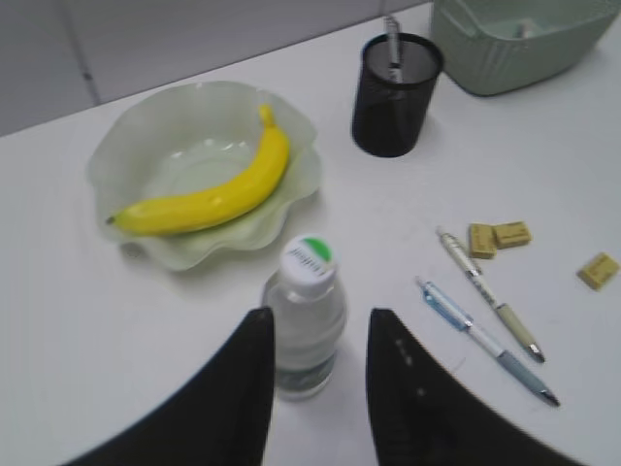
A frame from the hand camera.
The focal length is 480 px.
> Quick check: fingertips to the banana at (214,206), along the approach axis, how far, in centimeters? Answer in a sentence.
Looking down the gripper's axis, the fingertips are behind the banana at (214,206) by 30.9 centimeters.
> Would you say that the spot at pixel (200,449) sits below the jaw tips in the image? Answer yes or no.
Yes.
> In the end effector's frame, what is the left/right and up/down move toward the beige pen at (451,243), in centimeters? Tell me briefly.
You'd move 12.8 centimeters right and 11.0 centimeters down.
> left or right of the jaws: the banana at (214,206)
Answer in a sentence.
Horizontally, the banana at (214,206) is offset from the gripper to the left.
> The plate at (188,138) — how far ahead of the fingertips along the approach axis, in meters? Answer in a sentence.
Along where the gripper points, the separation between its tips and the plate at (188,138) is 0.408 meters.
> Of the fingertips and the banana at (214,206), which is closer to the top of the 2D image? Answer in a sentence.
The banana at (214,206) is closer to the top edge than the fingertips.
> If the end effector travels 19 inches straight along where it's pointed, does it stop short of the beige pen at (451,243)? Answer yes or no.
No
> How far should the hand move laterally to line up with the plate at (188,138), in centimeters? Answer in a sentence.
The left/right gap between the gripper fingers and the plate at (188,138) measures 13.6 centimeters left.
